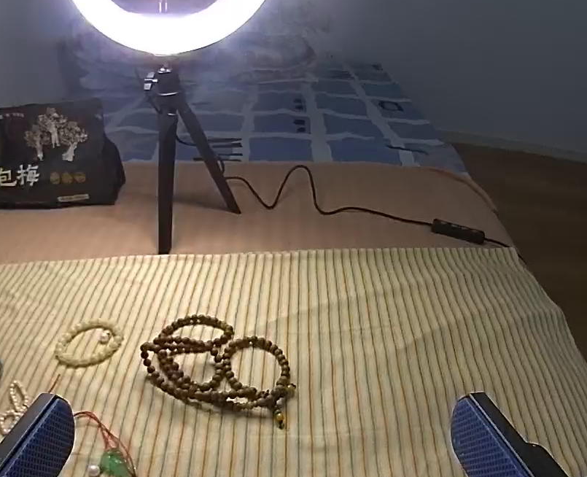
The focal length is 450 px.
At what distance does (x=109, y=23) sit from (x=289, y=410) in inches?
16.51

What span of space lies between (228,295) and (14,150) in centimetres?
38.1

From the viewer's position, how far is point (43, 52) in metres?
1.015

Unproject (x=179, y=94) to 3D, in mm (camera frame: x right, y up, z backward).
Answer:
(-121, 158, -460)

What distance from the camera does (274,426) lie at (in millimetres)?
300

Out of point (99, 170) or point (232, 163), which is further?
point (232, 163)

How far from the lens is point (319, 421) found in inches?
12.09

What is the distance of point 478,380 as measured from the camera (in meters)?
0.341

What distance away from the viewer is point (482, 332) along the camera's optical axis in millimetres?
385

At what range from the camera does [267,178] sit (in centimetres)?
64.0

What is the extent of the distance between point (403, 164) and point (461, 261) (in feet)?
1.004

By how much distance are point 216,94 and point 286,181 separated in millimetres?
597

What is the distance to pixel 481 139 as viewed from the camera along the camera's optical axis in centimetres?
174.1

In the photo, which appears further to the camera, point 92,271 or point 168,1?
point 92,271

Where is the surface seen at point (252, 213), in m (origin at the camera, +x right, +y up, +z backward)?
(-0.051, 0.032, -0.559)

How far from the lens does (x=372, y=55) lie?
5.120ft

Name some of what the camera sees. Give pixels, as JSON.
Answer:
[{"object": "brown wooden bead necklace", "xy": [216, 365]}]

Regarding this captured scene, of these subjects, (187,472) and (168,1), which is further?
(168,1)
